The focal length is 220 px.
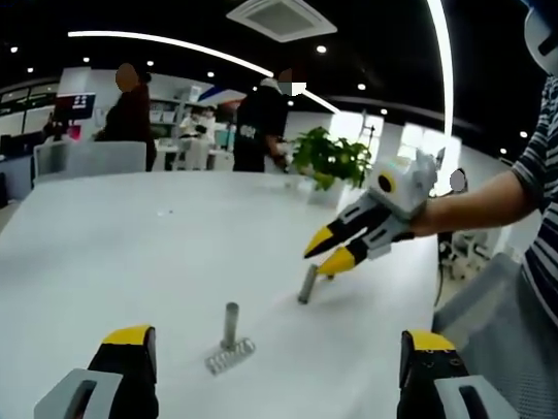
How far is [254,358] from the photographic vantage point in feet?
0.59

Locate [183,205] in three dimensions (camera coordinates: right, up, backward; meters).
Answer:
(-0.271, 0.014, -0.577)

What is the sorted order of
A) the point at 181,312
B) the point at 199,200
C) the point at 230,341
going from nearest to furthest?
the point at 230,341, the point at 181,312, the point at 199,200

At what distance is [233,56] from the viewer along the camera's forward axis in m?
3.67

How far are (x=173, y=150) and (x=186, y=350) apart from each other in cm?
302.9

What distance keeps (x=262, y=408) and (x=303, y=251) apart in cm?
33.7

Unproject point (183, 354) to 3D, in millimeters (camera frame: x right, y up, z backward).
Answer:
(-95, -138, -162)

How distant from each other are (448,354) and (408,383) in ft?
0.08

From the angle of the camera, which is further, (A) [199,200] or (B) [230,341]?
(A) [199,200]

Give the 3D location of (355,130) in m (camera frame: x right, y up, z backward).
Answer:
(1.849, 1.973, -4.903)

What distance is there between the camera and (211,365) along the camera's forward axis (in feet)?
0.51

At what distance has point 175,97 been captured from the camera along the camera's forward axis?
4.23 metres

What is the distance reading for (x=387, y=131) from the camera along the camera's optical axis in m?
4.44

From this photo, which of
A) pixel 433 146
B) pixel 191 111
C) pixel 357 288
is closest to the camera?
pixel 357 288

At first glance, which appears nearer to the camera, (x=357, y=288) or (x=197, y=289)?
(x=197, y=289)

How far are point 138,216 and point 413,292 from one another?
630 mm

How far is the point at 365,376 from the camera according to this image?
0.17 metres

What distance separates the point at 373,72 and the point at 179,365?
448.9 centimetres

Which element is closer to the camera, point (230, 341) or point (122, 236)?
point (230, 341)

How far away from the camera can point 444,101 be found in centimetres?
287.6

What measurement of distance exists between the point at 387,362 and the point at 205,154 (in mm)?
3037

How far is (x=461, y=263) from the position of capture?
2.43 m

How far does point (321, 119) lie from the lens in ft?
17.30
